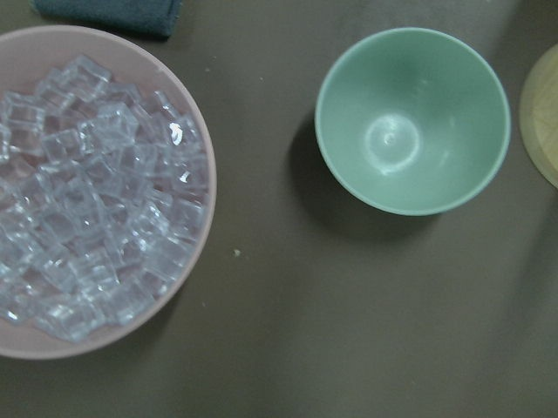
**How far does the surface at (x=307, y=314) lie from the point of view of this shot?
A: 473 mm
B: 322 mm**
B

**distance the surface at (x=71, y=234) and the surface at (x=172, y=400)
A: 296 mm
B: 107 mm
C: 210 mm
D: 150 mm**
D

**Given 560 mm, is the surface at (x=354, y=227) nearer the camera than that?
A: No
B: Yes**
B

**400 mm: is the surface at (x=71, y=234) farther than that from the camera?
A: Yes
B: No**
B

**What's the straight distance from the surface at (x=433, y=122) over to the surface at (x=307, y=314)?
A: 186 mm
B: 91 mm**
A

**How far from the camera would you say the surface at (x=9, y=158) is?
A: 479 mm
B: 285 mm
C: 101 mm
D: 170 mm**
B

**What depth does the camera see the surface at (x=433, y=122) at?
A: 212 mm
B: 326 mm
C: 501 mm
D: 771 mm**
B

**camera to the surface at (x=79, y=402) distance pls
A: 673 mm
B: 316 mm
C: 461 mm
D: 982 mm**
B

